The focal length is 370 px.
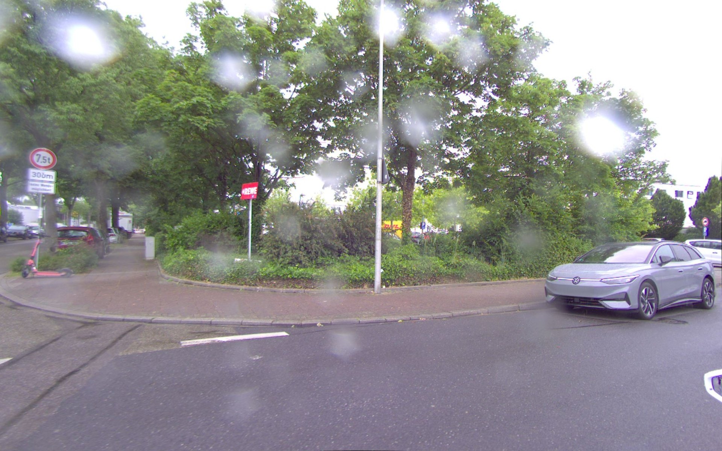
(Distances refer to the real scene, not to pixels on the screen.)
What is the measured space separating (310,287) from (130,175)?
107 ft

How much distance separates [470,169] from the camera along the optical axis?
13.8 metres

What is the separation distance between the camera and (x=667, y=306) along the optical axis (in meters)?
8.31

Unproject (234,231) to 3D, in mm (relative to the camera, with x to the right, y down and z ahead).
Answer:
(-5080, 111, 14516)

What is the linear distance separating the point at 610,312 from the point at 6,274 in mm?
14580

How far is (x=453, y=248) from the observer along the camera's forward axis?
1085cm

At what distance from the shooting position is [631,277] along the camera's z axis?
7.08 m

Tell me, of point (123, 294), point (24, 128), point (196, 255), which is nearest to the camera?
point (123, 294)

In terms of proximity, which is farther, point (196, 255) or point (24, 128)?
point (24, 128)

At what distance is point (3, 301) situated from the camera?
6843 millimetres

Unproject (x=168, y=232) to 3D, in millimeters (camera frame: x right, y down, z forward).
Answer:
(-7353, 142, 13934)

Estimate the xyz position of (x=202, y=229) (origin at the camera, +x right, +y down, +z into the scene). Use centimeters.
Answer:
(-608, 3, 1398)

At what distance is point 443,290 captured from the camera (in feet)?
30.3

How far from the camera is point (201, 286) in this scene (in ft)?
28.5

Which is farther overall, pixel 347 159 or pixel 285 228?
pixel 347 159

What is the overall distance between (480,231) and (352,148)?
6360 millimetres

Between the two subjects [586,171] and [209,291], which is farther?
[586,171]

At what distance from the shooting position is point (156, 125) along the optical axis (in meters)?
11.6

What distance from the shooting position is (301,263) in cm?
978

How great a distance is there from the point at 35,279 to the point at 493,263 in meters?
12.6

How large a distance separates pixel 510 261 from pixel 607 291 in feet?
15.6

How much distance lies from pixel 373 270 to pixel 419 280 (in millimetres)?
1672

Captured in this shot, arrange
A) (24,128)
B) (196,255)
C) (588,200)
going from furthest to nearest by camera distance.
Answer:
(588,200)
(24,128)
(196,255)
